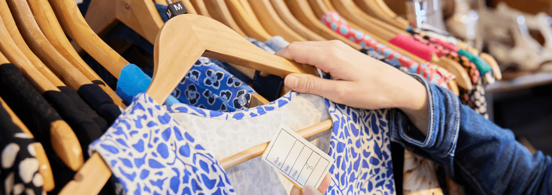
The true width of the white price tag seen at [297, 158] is 55 mm.
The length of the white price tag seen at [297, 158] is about 85 mm.
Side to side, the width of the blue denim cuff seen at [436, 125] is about 119 mm.
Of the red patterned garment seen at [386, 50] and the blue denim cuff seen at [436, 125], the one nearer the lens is the blue denim cuff.
